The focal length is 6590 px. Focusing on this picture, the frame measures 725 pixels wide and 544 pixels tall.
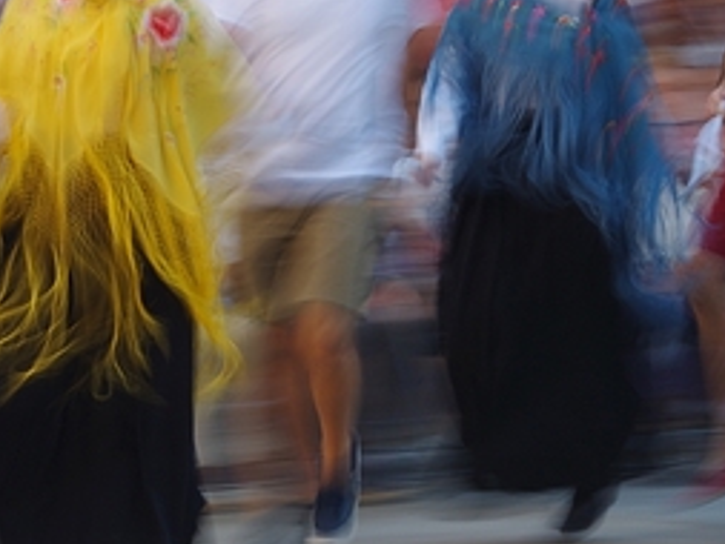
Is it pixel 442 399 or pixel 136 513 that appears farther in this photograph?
pixel 442 399

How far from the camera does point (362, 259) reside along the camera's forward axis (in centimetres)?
1631

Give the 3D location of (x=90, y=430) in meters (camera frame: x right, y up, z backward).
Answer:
(-0.59, -0.34, -14.30)

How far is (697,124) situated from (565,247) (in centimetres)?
393

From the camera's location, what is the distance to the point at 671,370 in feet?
63.9

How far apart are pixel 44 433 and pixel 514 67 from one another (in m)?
2.60

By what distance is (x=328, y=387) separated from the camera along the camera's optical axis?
16.1m

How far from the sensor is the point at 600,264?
54.7ft

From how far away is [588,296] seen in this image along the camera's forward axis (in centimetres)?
1667

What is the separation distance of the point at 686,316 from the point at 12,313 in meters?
4.06

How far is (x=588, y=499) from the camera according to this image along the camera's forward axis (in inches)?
669

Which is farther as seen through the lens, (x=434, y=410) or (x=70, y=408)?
(x=434, y=410)

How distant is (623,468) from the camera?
16.7 meters

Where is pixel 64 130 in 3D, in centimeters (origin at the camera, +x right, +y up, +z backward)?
(-64, 31, -1419)

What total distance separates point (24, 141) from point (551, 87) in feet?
8.26

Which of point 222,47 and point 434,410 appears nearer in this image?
point 222,47

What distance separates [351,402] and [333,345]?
15cm

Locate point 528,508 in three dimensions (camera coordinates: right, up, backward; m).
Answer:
(0.45, -0.65, -18.01)

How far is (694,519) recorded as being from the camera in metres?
18.0

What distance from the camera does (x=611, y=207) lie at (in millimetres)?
16606

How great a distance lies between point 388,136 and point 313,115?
1.03 ft
